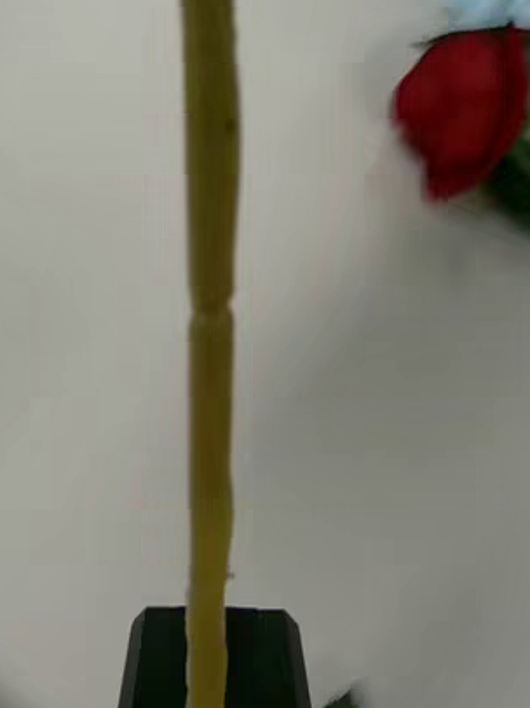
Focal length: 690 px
Query: Tell me how far into the scene the surface at [2, 257] sits, measured from the camera.
(A) 16.6 centimeters
(B) 33.1 centimeters
(C) 8.3 centimeters
Result: (B) 33.1 centimeters
Query: So how far away from us is the surface at [492, 670] in this picture?
(A) 16.3 centimeters
(B) 34.0 centimeters
(C) 3.8 centimeters
(D) 7.8 centimeters
Result: (B) 34.0 centimeters
Query: What's the z-distance of the surface at [370, 449] from the camera?
(A) 35.0 centimeters
(B) 68.5 centimeters
(C) 134.0 centimeters
(D) 17.9 centimeters
Result: (A) 35.0 centimeters
Query: From this vantage point, how far off is the surface at [428, 524]?
(A) 15.8 centimeters
(B) 76.5 centimeters
(C) 34.8 centimeters
Result: (C) 34.8 centimeters
